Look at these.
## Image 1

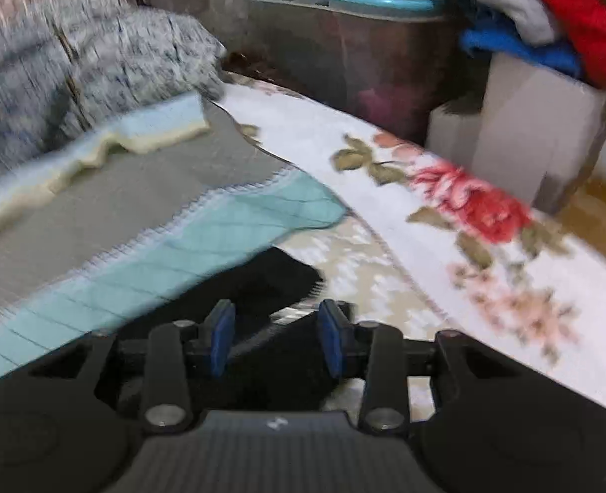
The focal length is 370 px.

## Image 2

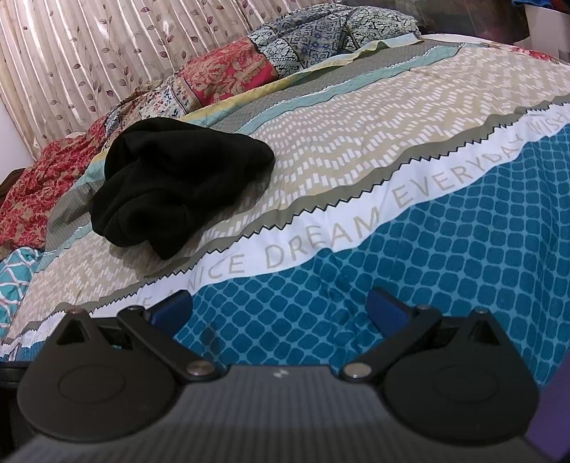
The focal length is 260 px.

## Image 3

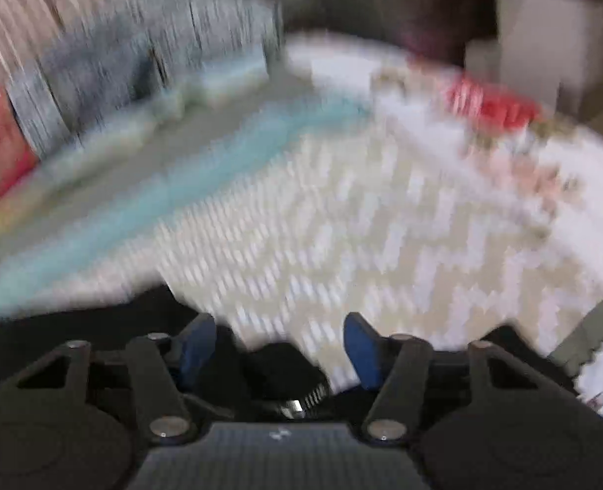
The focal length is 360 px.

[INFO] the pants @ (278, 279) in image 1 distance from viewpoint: 268 millimetres
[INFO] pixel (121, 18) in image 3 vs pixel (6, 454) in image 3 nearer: pixel (6, 454) in image 3
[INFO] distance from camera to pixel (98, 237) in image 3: 349 millimetres
